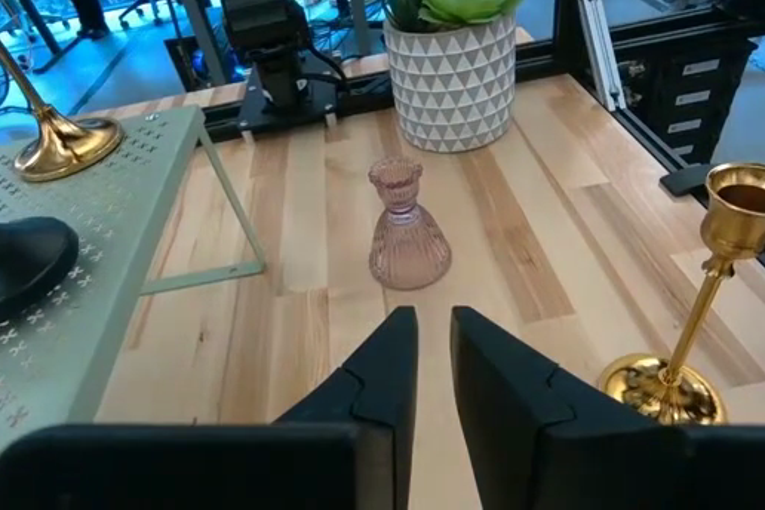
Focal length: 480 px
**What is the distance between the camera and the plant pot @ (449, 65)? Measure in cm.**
45.4

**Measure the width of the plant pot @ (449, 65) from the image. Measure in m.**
0.124

